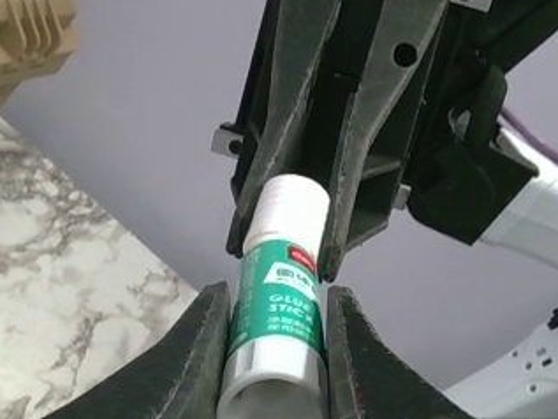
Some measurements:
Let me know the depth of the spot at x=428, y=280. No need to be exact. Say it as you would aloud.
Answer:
eighty-four centimetres
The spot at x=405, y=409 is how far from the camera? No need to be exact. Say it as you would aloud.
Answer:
eight centimetres
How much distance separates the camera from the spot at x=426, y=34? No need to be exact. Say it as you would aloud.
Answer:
twenty-two centimetres
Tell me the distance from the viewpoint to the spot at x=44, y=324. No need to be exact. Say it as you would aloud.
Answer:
sixty-four centimetres
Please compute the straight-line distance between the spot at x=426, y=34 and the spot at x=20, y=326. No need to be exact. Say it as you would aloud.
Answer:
fifty-one centimetres
